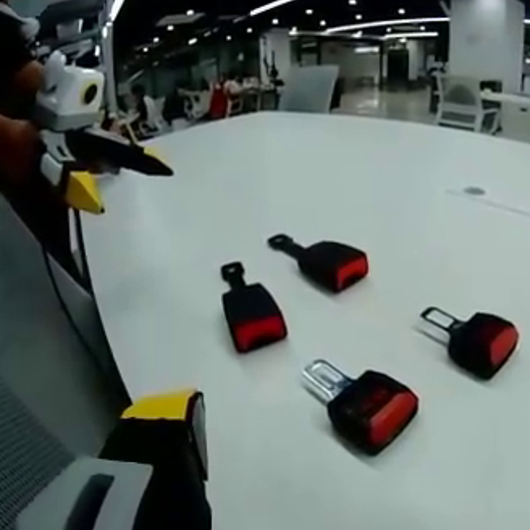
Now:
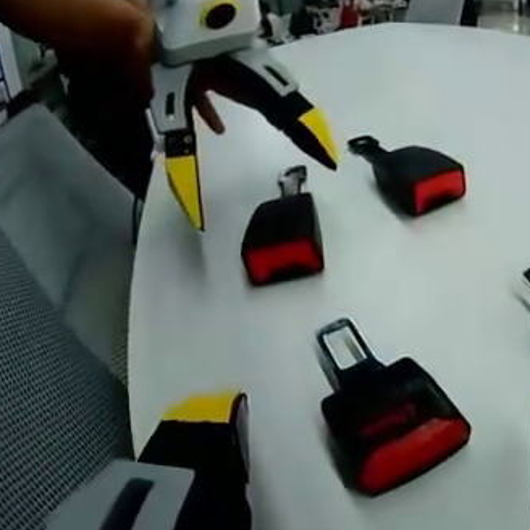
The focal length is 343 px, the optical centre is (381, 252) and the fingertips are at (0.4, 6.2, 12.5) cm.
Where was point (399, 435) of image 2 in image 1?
[378, 405]
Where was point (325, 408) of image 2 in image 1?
[329, 408]
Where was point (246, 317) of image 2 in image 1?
[243, 373]
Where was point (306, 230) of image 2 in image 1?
[271, 308]
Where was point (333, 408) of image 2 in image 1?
[333, 406]
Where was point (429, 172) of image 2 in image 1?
[343, 260]
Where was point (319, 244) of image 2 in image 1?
[282, 318]
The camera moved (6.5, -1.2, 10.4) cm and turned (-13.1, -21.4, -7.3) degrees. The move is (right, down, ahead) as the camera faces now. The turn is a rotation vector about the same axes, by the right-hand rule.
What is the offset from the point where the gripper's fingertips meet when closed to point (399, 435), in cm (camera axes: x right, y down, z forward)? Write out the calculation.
Same point in image 1: (378, 405)
Lens distortion: large, but it mostly cancels out here
With the camera's turn undone = (378, 405) rotated by (13.1, 21.4, 7.3) degrees = (492, 330)
Parallax in y = 330 − 435 = -105 px
Pixels from centre = 330 − 252 = 78 px
Depth = (focal length × move down − pixels from centre × move ahead) / parallax = (343 × (-1.2) − 78 × 10.4) / (-105) = (-411.6 − 811.2) / (-105) = -1222.8 / (-105) = 11.6 cm
Right of the camera ≈ 0.7 cm
Down from the camera ≈ 6.9 cm
Offset = (right, down, depth) − fingertips = (0.7, 6.9, 11.6) − (0.4, 6.2, 12.5) = (0.3, 0.7, -0.9) cm
Between the fingers? yes
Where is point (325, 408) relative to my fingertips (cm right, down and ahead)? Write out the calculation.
Same point in image 1: (329, 408)
Lens distortion: large, but it mostly cancels out here
With the camera's turn undone = (329, 408) rotated by (13.1, 21.4, 7.3) degrees = (445, 322)
Parallax in x = 445 − 325 = 120 px
Pixels from centre = 445 − 381 = 64 px
Depth = (focal length × move right − pixels from centre × move ahead) / parallax = (343 × 6.5 − 64 × 10.4) / 120 = (2229.5 − 665.6) / 120 = 1563.9 / 120 = 13.0 cm
Right of the camera ≈ -2.3 cm
Down from the camera ≈ 6.4 cm
Offset = (right, down, depth) − fingertips = (-2.3, 6.4, 13.0) − (0.4, 6.2, 12.5) = (-2.7, 0.2, 0.5) cm
Between the fingers? maybe
